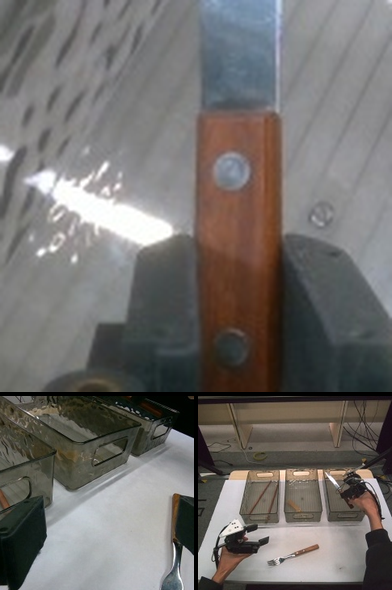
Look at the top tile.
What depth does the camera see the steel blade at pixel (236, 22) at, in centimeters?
9.0
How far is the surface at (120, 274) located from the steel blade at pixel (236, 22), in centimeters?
11.1
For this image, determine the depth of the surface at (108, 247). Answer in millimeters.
189
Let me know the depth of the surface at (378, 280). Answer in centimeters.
18.6
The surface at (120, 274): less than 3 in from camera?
No.
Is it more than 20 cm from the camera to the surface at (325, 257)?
No.
